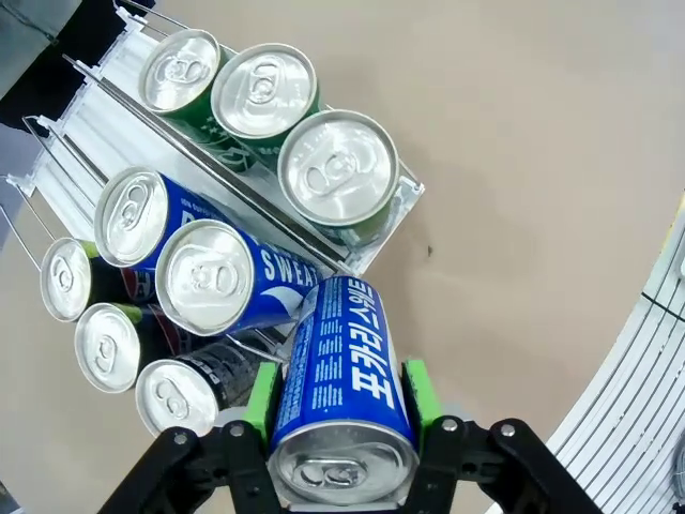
What's the distance to the blue Pocari can at (340,391) from the camera position?
Depth: 4.5 in.
Estimate, in the real 3D scene, the distance from the spot at pixel (77,311) to the blue Pocari can at (340,391).
Roughly 7.0 in in a straight line.
For the log: distance between the spot at pixel (96,194) and the spot at pixel (279,240)?
7.9 in
i need the depth for the spot at pixel (77,311)
That's 7.5 in.
Does the spot at pixel (413,175) fall at a range of less than 5 in from the camera?
no
Work out how far the spot at pixel (491,451) is from the camera's viewpoint.
Looks like 3.7 in.
